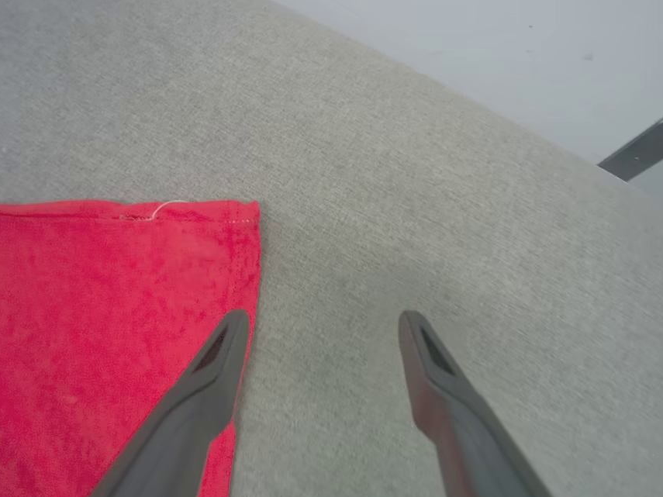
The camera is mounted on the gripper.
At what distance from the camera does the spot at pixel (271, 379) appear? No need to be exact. 0.20 metres.
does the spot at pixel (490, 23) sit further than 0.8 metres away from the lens No.
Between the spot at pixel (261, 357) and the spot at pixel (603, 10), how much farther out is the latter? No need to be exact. 0.11 metres.
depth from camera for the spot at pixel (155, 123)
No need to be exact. 0.24 metres.
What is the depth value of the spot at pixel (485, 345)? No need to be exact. 0.23 metres.
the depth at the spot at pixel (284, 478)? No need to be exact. 0.19 metres.
